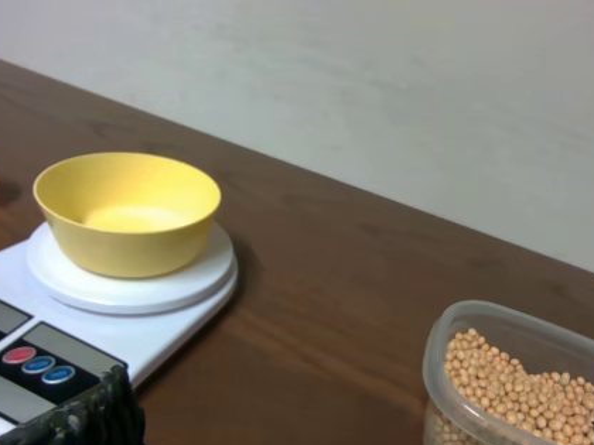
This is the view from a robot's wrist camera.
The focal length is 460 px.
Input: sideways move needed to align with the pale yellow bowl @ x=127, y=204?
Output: 7.2 in left
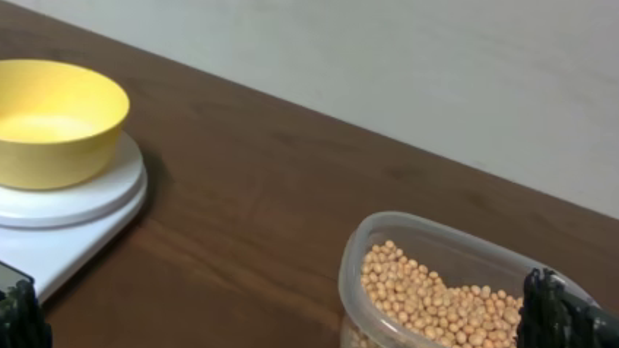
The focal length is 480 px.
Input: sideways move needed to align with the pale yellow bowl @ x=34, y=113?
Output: 7.2 in left
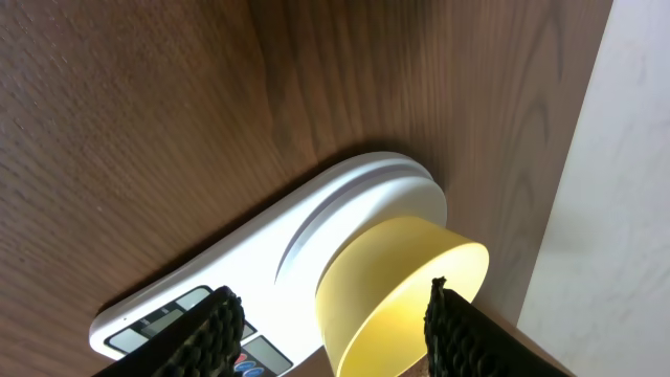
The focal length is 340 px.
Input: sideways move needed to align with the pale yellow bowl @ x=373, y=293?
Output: 0.7 in right
